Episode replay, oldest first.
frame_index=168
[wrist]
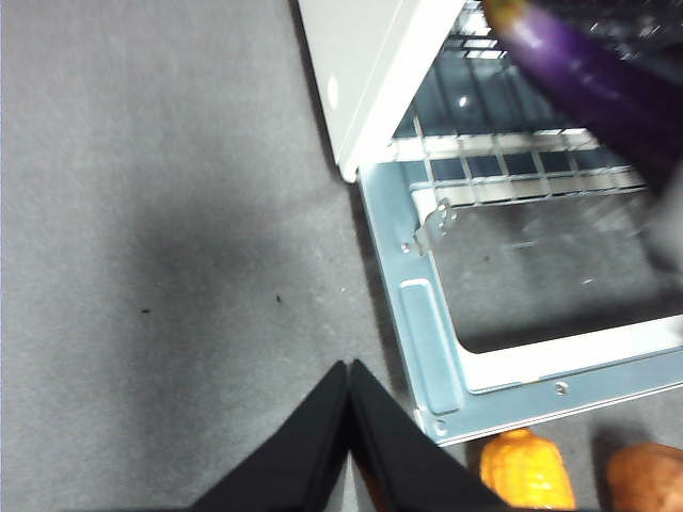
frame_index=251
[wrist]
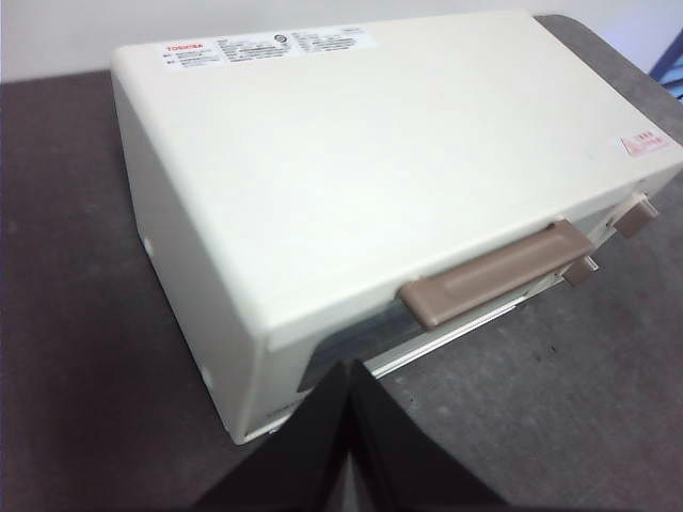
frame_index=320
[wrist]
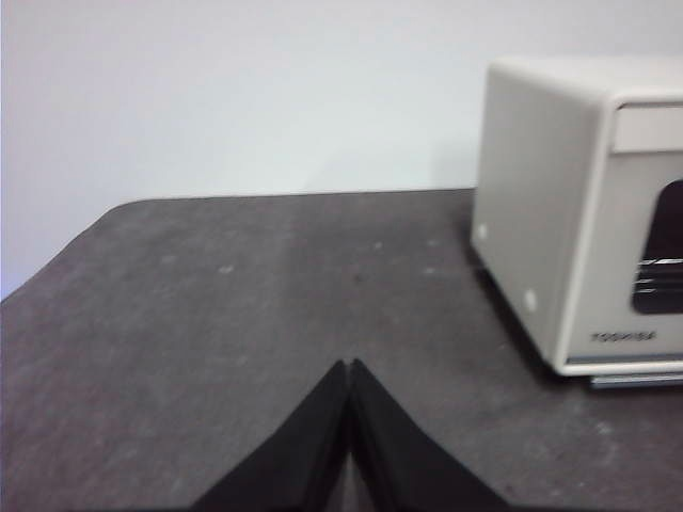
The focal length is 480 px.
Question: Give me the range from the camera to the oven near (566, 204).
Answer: Approx. 11.4 in

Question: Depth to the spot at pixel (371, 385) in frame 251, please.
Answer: Approx. 4.1 in

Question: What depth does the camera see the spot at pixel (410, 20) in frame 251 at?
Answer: Approx. 15.3 in

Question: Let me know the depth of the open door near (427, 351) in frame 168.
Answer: Approx. 10.4 in

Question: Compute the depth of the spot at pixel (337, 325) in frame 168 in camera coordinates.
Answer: Approx. 11.7 in

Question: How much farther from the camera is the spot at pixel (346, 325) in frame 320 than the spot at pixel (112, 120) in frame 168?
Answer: 4.4 in

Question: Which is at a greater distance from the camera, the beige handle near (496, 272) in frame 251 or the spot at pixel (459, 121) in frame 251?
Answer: The spot at pixel (459, 121) in frame 251

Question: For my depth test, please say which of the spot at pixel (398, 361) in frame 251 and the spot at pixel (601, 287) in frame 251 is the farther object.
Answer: The spot at pixel (601, 287) in frame 251

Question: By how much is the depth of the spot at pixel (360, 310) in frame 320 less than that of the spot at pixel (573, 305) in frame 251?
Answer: 3.4 in

